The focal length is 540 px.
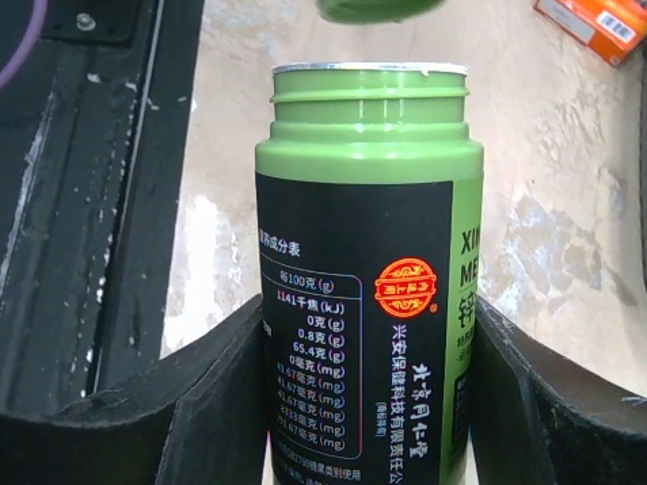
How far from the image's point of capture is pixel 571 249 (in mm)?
391

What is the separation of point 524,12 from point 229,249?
1.165 ft

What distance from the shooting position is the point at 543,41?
0.475 metres

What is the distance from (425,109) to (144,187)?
1.126 feet

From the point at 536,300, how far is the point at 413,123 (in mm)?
317

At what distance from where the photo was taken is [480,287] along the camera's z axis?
37.7 centimetres

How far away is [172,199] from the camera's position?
0.401 m

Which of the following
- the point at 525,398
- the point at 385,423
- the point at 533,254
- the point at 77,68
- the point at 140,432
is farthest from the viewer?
the point at 77,68

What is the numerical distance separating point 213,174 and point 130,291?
104 millimetres

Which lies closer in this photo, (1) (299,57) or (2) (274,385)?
(2) (274,385)

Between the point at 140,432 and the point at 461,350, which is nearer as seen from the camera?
the point at 140,432

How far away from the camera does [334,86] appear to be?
0.095 meters

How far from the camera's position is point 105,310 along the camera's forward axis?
366 mm

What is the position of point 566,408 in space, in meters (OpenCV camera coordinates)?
(0.034, 0.023, 0.071)

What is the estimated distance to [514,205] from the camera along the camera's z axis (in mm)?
405

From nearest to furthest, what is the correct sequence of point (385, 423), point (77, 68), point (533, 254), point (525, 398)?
point (525, 398), point (385, 423), point (533, 254), point (77, 68)

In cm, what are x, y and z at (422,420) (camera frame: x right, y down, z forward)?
(2.0, 3.7, 10.8)

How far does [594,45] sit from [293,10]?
10.89 inches

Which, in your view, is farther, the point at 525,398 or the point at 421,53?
the point at 421,53

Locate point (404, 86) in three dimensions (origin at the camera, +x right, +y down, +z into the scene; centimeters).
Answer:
(1.5, -2.8, 9.4)

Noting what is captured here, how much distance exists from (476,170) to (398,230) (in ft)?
0.072

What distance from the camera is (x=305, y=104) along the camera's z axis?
99 mm

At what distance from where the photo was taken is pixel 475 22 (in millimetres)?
481
